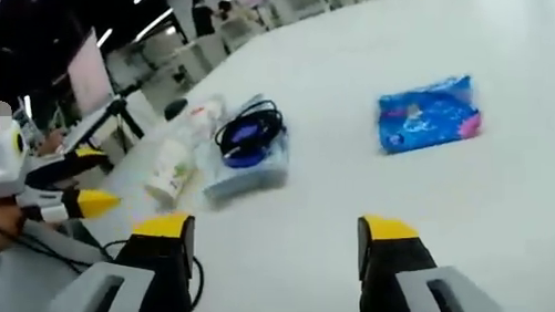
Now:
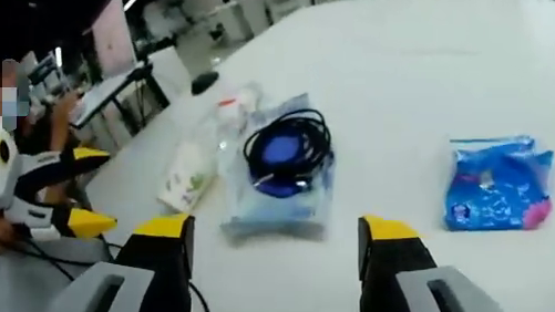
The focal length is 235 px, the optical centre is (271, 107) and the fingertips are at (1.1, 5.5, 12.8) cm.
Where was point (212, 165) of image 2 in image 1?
[191, 160]
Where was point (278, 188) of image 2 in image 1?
[246, 160]
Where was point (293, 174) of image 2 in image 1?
[255, 145]
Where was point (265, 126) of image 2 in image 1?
[230, 121]
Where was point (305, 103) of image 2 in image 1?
[260, 98]
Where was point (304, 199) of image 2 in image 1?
[266, 161]
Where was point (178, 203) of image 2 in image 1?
[167, 187]
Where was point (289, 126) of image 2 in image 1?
[249, 118]
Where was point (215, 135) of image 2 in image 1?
[190, 139]
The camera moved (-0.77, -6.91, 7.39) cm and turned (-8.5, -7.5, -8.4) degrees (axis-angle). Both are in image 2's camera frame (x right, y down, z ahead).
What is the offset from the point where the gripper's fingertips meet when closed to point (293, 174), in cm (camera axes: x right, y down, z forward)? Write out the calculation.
In image 1: (255, 145)
Lens distortion: small
Corrected for the turn = (255, 145) rotated by (8.5, 7.5, 8.4) degrees = (283, 109)
Shift in y = 109 - 174 = -65 px
Pixels from centre = 109 - 107 = 2 px
Depth = (focal length * move down - pixels from centre * move ahead) / shift = (235 * (-6.91) - 2 * 7.39) / (-65) = (-1623.85 - 14.78) / (-65) = -1638.63 / (-65) = 25.2 cm
Right of the camera ≈ 2.4 cm
Down from the camera ≈ 7.3 cm
Offset = (right, down, depth) - fingertips = (2.4, 7.3, 25.2) - (1.1, 5.5, 12.8) = (1.3, 1.8, 12.4) cm
Between the fingers? no
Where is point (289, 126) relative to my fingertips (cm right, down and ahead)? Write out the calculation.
In image 1: (249, 118)
Lens distortion: small
Corrected for the turn = (249, 118) rotated by (8.5, 7.5, 8.4) degrees = (281, 82)
Shift in y = 82 - 126 = -44 px
Pixels from centre = 82 - 107 = -25 px
Depth = (focal length * move down - pixels from centre * move ahead) / shift = (235 * (-6.91) - (-25) * 7.39) / (-44) = (-1623.85 - (-184.75)) / (-44) = -1439.1 / (-44) = 32.7 cm
Right of the camera = (x - centre x) * depth / focal length = (289 - 271) * 32.7 / 235 = 2.5 cm
Down from the camera = (y - centre y) * depth / focal length = (126 - 107) * 32.7 / 235 = 2.6 cm
Offset = (right, down, depth) - fingertips = (2.5, 2.6, 32.7) - (1.1, 5.5, 12.8) = (1.4, -2.9, 19.9) cm
Between the fingers? no
